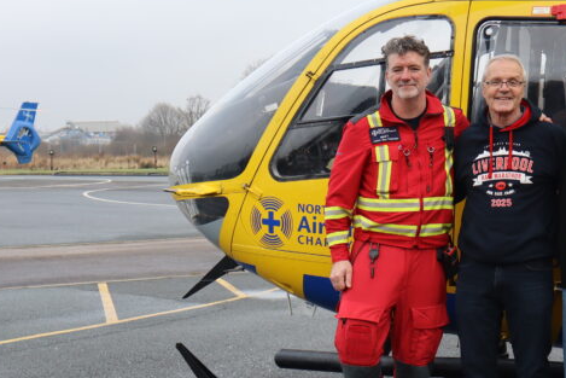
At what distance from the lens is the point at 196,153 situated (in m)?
4.63

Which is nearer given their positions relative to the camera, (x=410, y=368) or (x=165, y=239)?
(x=410, y=368)

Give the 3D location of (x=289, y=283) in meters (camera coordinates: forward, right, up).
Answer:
(4.30, 0.03, -0.51)

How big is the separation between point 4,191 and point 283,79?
26.8 m

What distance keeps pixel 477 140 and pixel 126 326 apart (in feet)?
16.5

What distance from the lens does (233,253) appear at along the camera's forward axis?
4428 mm

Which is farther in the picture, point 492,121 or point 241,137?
point 241,137

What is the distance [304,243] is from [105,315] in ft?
15.1

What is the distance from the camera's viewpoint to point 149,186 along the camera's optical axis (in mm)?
33056

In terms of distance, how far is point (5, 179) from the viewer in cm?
4031

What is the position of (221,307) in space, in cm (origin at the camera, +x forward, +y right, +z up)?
(867, -65, -127)

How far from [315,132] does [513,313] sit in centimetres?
144

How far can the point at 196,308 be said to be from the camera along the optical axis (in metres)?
8.57

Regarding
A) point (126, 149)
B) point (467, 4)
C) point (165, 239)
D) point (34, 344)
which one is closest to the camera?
point (467, 4)

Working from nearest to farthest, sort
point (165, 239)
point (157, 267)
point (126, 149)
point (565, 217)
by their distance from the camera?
point (565, 217), point (157, 267), point (165, 239), point (126, 149)

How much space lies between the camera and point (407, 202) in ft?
11.7

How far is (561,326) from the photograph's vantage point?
3.68m

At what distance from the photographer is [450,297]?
3.87 m

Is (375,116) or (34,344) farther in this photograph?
(34,344)

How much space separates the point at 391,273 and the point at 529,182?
2.38 feet

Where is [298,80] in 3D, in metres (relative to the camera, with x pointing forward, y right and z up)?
(4.40, 0.09, 0.59)

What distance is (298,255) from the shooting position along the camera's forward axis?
4186 millimetres

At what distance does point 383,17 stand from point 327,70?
0.40 meters
